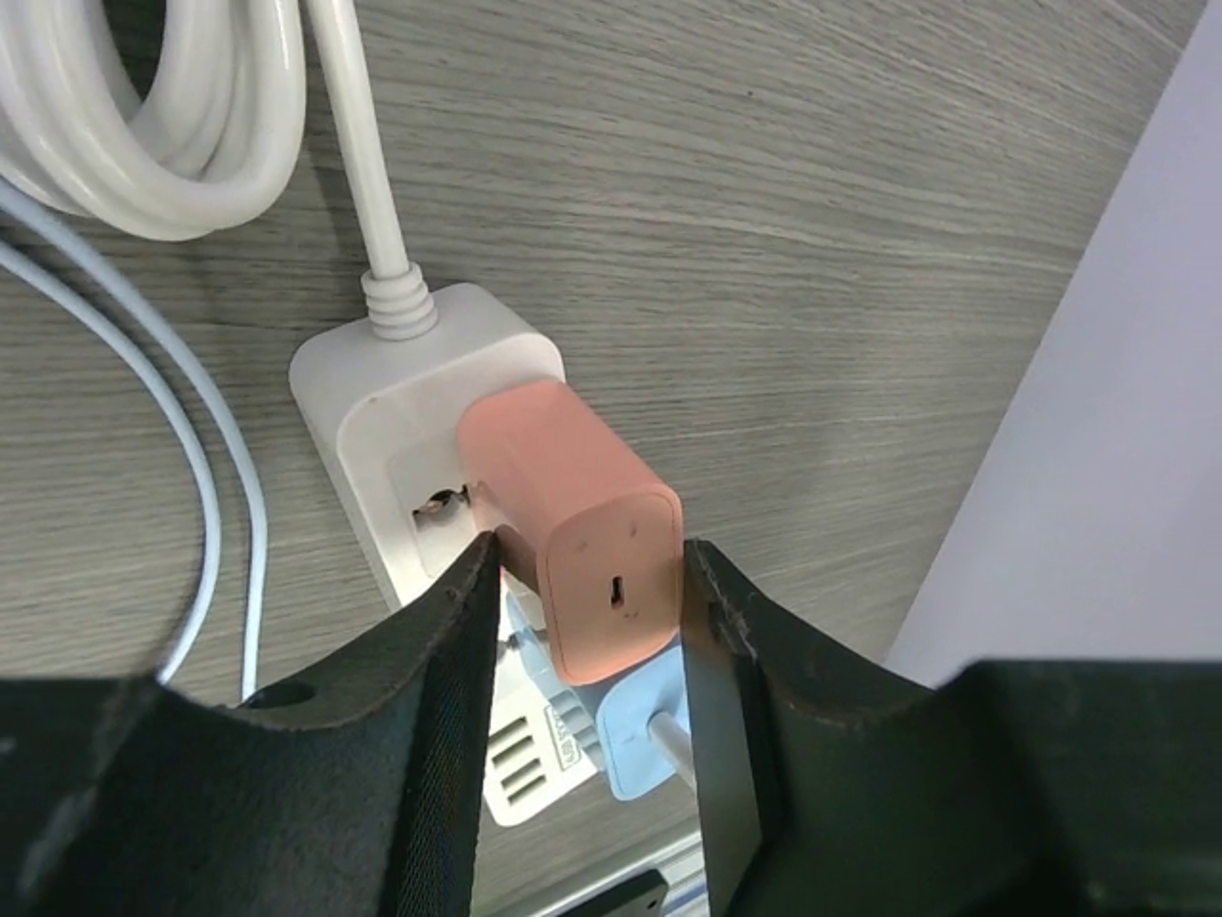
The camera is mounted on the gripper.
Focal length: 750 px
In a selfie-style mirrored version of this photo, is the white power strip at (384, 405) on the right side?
yes
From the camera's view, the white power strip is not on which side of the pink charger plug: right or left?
right
